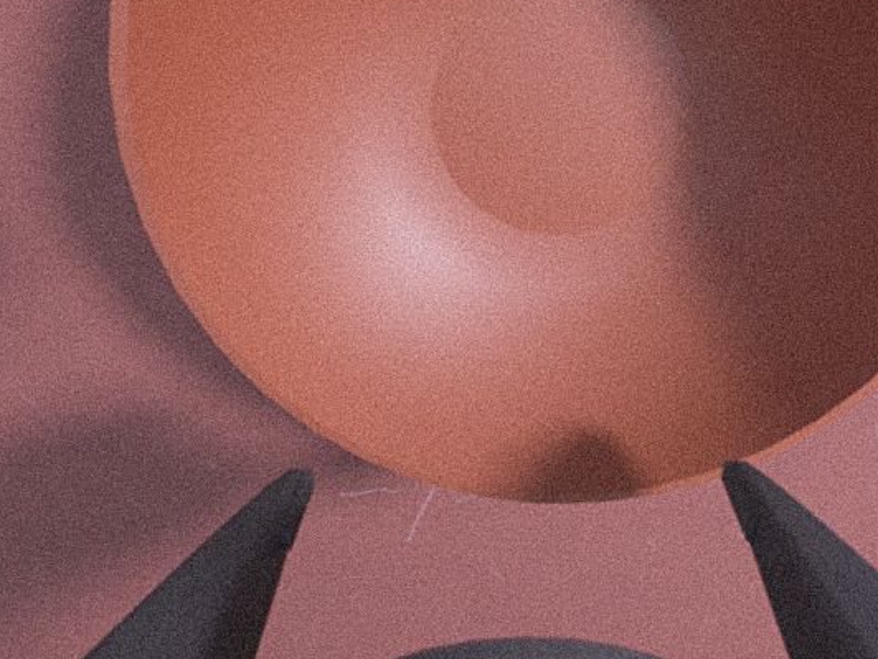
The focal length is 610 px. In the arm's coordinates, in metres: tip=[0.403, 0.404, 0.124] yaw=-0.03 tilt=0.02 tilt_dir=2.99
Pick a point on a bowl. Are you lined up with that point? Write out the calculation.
Bowl: at (576, 147)
Going straight down, the gripper lands at: (520, 347)
Offset right in the picture ≈ 0.016 m
Offset up in the picture ≈ 0.056 m
Picture right, in the arm's axes = (cos(yaw), sin(yaw)) = (cos(-0.03), sin(-0.03)) = (1.000, -0.030)
Picture up, in the arm's axes = (-sin(yaw), cos(yaw)) = (0.030, 1.000)
Move = offset right × picture right + offset up × picture up = 0.016 × (1.000, -0.030) + 0.056 × (0.030, 1.000) = (0.018, 0.056) m
Target = tip + move = (0.403, 0.404) + (0.018, 0.056) = (0.421, 0.460) m
Length of the move = √(0.018² + 0.056²) = 0.059 m
Lined up (within 0.02 m)? 0.059 ≥ 0.02, so no
